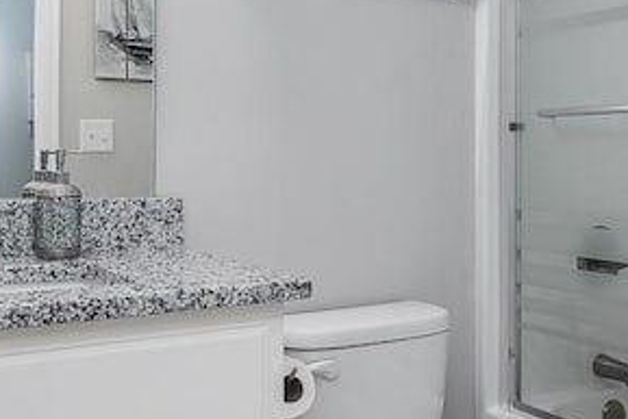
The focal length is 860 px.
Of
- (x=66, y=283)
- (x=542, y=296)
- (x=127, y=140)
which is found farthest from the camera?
(x=542, y=296)

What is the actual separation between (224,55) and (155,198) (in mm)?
333

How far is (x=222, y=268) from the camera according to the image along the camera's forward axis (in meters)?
1.47

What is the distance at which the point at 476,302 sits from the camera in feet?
7.11

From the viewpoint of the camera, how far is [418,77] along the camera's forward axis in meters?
2.05

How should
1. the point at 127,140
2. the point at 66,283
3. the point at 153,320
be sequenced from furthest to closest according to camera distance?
the point at 127,140 → the point at 66,283 → the point at 153,320

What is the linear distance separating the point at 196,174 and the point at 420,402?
0.67 m

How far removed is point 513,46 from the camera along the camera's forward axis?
2104 mm

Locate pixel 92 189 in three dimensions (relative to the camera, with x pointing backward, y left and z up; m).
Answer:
(-1.71, 0.42, 0.04)

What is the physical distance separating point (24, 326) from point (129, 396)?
0.17 metres

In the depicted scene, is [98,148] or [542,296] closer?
[98,148]

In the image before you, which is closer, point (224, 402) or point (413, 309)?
point (224, 402)

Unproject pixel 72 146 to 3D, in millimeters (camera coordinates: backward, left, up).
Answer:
(-1703, 460, 123)

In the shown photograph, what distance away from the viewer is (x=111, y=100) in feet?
5.65

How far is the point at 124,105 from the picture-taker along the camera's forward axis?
1.73m

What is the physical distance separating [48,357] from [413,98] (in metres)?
1.15

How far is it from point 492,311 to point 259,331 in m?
1.00

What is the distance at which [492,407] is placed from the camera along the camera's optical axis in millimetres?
2151

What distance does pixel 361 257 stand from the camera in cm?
200

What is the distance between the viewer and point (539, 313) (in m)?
2.06

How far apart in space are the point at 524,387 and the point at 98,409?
4.02 ft

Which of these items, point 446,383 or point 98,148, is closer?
point 98,148

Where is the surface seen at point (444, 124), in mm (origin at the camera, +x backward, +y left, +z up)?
(-2095, -322, 209)
